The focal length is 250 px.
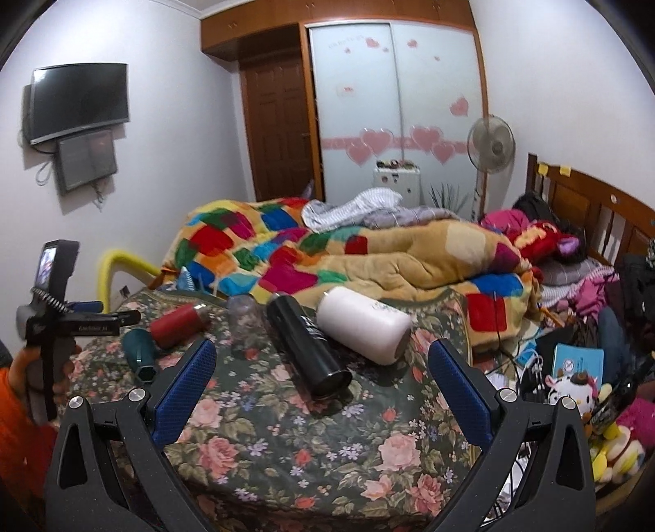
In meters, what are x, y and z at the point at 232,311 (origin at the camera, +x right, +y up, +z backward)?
(-0.140, -0.065, -0.390)

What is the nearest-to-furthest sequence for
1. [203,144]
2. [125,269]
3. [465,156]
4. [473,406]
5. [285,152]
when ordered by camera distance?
[473,406] < [125,269] < [465,156] < [203,144] < [285,152]

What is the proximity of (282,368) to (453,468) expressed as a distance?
0.296 m

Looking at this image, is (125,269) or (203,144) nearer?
(125,269)

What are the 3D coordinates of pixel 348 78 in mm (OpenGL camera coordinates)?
(249, 1634, -1685)

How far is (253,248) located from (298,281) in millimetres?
329

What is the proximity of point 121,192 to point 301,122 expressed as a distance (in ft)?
6.657

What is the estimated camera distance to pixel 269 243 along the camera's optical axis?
3.250 feet

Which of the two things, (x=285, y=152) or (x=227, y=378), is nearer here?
(x=227, y=378)

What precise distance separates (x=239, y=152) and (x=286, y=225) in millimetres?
2161

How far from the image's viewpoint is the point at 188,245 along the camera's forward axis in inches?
34.15

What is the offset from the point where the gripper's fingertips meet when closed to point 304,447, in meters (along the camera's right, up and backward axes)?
(-0.020, -0.188, -0.136)

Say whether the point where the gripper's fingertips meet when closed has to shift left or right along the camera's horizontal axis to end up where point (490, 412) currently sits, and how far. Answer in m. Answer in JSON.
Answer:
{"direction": "right", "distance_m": 0.054}

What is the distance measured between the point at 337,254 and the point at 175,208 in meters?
1.569

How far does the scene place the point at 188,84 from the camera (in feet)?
5.269

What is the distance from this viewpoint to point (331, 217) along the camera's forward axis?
1.071 metres

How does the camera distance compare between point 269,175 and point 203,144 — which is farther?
point 269,175

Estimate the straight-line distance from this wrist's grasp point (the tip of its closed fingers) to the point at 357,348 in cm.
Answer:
24.8

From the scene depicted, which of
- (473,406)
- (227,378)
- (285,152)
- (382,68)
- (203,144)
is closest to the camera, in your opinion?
(473,406)

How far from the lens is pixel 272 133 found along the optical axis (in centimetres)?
259.6

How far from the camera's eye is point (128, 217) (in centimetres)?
126.5

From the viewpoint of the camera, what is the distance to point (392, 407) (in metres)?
0.300

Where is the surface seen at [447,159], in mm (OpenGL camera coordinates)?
(1114, 968, -1852)

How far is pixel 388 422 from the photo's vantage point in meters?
0.283

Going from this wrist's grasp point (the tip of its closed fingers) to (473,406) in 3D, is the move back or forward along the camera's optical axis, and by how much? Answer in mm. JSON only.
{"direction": "back", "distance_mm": 62}

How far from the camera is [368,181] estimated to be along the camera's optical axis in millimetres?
2115

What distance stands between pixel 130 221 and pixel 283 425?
163.0 centimetres
